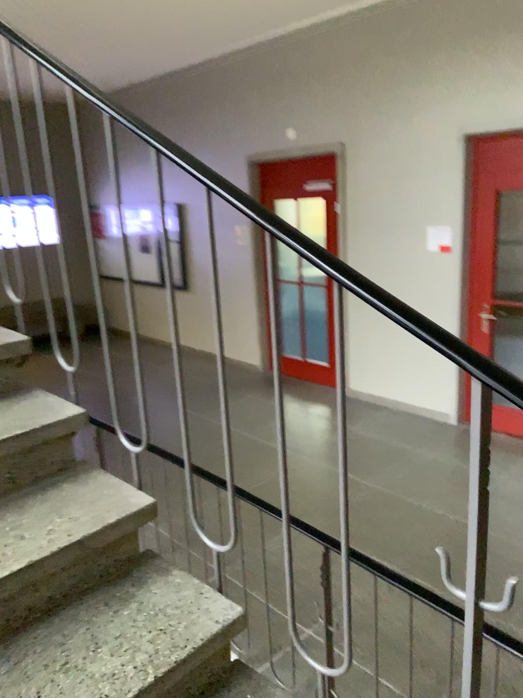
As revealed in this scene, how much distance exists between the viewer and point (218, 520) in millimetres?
2787

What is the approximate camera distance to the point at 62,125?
56.4 inches

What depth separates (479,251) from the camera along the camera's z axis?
475 centimetres

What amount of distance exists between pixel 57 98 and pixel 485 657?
6.42 feet

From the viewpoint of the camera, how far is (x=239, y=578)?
8.29 ft

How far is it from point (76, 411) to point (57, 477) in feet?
0.58

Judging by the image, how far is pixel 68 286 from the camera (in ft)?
5.26

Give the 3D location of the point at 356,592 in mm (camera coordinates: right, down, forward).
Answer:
(483, 1253, 2914)

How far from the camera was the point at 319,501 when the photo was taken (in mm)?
4051

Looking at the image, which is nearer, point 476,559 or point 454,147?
point 476,559

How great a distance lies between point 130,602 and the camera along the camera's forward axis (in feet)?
4.18

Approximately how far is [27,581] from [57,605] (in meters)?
0.10

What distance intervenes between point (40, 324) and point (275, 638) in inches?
72.0

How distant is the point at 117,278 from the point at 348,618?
187cm

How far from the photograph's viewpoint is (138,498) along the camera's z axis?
1377 mm

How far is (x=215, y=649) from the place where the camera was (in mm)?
1204

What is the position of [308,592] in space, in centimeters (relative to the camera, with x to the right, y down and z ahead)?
(25, 131, 305)

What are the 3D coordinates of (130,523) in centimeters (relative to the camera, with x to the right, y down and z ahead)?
(-30, 42, 136)

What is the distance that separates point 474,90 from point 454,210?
90 cm
